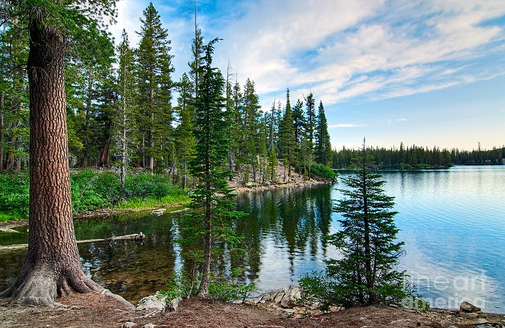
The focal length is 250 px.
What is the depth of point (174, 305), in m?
4.855
